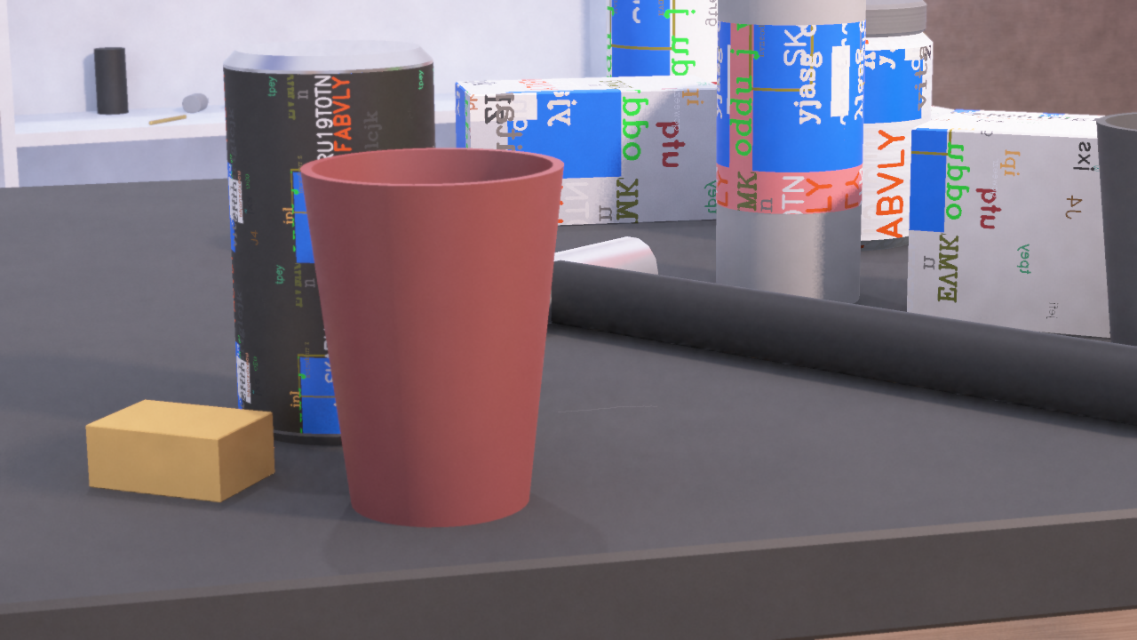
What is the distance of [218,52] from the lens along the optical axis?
8.214 ft

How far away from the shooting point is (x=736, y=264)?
33.23 inches

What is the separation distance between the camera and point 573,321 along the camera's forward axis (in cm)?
80.1

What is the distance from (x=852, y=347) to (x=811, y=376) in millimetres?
24

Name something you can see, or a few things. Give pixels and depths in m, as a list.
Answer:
- cup (435, 324): 0.551 m
- hammer (841, 335): 0.718 m

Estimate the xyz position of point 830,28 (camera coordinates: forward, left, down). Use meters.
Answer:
(0.816, -0.103, -0.115)

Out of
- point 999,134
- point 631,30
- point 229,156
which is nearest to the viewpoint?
point 229,156

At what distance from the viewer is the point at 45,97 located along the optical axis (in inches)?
96.03

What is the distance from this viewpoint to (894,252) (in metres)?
0.96

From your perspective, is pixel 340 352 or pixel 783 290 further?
pixel 783 290

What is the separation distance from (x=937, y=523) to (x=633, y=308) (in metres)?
0.23

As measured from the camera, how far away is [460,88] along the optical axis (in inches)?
41.48

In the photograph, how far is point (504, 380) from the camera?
0.56m

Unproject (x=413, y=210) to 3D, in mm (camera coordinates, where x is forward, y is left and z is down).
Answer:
(541, 41, -29)

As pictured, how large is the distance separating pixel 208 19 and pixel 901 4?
1665 mm

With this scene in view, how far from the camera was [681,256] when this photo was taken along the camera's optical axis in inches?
37.66

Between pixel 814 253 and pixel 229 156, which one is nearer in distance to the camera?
pixel 229 156

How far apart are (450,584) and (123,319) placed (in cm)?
33.9
